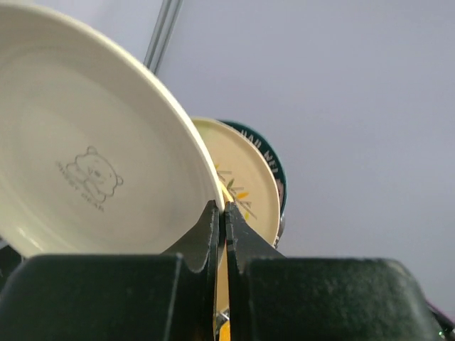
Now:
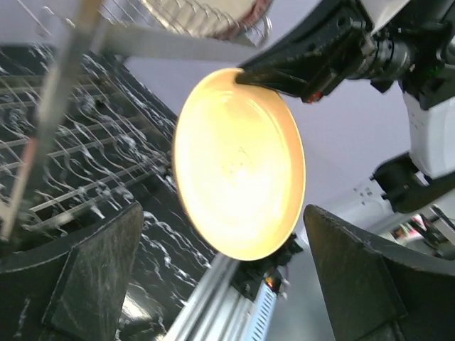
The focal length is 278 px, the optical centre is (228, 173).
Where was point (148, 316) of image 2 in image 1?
out of view
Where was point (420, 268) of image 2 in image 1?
on the gripper
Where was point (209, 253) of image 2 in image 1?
out of view
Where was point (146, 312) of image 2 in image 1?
out of view
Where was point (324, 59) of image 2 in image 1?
moved
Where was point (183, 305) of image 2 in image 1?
out of view
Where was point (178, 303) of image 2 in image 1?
out of view
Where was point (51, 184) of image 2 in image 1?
out of view
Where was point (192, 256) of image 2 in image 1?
out of view
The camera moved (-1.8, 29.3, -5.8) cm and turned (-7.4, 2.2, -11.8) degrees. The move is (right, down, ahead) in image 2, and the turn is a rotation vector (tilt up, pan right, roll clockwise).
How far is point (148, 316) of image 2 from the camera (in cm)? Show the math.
Same point in image 1: out of view, so can't triangulate
Depth ≈ 44.8 cm
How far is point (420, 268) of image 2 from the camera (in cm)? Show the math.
Same point in image 1: it moves with the camera, so can't triangulate
Depth ≈ 6.2 cm
